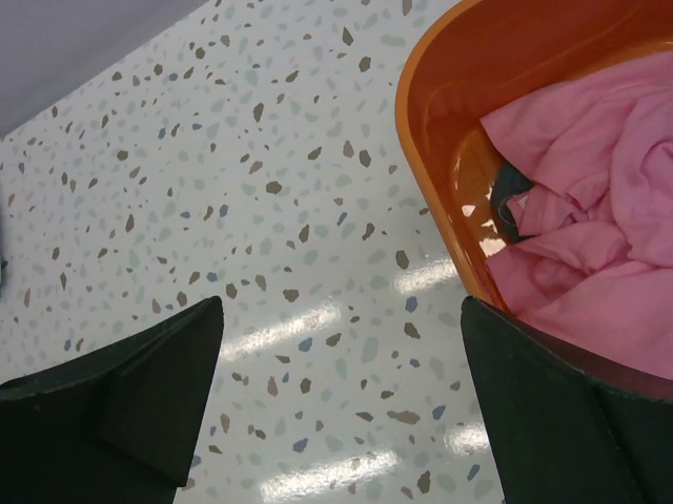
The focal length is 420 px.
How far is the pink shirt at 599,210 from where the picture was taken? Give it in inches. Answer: About 11.5 inches from the camera.
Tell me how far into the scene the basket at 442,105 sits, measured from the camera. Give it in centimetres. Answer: About 31.8 centimetres.
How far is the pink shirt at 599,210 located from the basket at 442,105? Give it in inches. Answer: Best guess: 5.5 inches.
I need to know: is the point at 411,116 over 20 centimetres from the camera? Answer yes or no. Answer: yes
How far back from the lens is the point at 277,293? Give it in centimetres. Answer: Estimated at 45.9 centimetres.
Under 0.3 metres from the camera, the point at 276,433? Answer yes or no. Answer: no
